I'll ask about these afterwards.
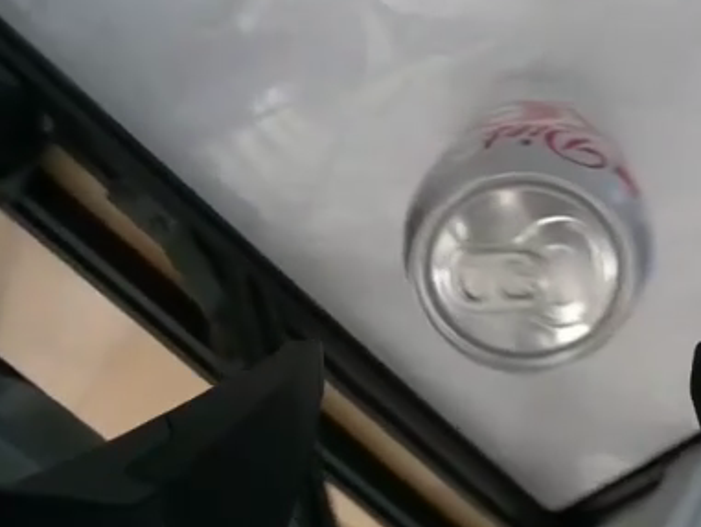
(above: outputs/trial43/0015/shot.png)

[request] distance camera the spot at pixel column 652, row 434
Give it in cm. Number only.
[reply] 29.3
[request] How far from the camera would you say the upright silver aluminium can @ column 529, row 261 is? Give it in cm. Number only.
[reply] 13.7
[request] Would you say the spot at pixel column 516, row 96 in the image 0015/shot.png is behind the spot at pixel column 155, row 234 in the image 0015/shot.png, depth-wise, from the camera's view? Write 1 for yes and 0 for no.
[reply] 0
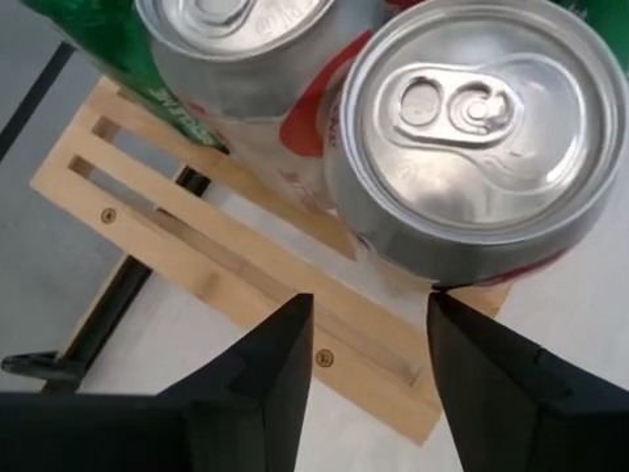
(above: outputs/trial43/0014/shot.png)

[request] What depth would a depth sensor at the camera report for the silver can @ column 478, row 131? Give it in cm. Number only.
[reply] 7.4
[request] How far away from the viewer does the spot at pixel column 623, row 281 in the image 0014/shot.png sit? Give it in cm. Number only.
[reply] 33.6
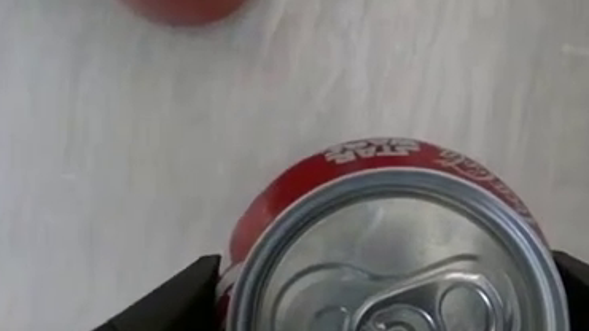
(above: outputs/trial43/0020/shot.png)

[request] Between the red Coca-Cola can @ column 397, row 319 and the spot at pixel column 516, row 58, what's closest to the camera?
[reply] red Coca-Cola can @ column 397, row 319
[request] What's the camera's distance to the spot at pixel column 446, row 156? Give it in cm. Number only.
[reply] 8.8
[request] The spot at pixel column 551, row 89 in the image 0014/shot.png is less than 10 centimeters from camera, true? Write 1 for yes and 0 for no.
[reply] 1
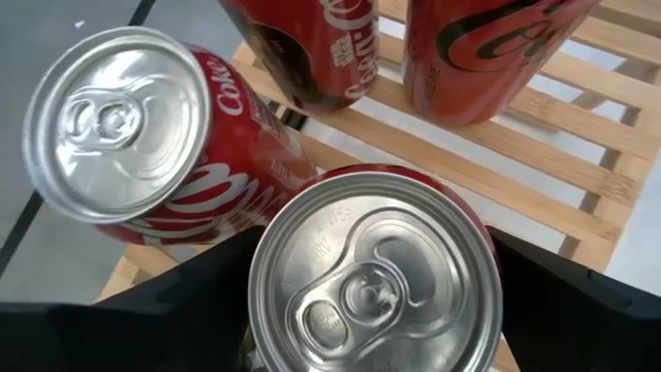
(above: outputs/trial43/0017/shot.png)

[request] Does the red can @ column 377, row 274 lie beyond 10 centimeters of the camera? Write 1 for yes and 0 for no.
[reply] 0
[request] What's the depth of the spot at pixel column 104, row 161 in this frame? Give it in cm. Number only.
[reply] 8.6
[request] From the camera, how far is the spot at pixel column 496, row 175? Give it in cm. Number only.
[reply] 18.9
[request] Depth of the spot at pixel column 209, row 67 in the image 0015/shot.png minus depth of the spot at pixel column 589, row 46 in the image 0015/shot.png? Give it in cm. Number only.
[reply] 5.1
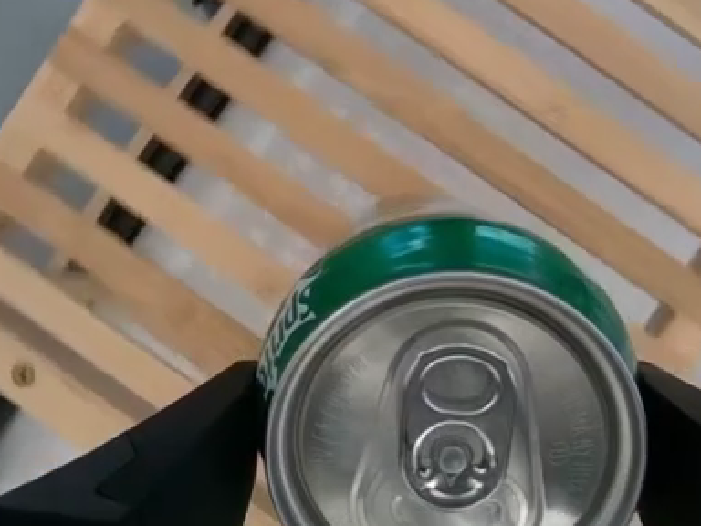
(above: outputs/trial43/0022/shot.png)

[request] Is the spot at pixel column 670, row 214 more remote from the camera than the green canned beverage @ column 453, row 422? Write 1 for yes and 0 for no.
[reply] 1
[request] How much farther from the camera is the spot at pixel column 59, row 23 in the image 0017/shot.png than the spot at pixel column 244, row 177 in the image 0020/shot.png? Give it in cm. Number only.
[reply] 140.3
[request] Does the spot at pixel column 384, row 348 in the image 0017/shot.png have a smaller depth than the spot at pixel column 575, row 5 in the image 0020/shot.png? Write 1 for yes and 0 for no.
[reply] 1
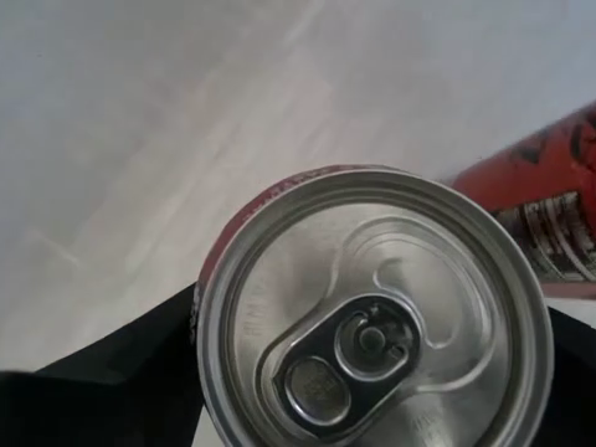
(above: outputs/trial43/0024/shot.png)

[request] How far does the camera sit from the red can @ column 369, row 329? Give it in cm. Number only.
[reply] 6.5
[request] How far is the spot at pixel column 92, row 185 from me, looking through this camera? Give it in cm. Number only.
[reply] 20.5
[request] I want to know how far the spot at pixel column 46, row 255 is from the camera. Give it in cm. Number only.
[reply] 19.8
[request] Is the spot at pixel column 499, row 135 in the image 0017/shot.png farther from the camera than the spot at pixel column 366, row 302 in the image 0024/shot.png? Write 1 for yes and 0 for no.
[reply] 1
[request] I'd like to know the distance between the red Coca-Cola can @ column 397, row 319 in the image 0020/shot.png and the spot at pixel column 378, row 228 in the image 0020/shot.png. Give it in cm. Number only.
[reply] 1.5
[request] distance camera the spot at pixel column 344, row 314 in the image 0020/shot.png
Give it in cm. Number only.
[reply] 8.1
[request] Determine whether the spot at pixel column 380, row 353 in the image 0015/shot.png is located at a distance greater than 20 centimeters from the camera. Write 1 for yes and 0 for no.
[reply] 1
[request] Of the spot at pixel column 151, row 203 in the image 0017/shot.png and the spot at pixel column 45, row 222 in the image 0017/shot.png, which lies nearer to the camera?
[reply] spot at pixel column 151, row 203 in the image 0017/shot.png
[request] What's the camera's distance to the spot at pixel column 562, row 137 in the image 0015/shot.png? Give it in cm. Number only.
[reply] 13.4
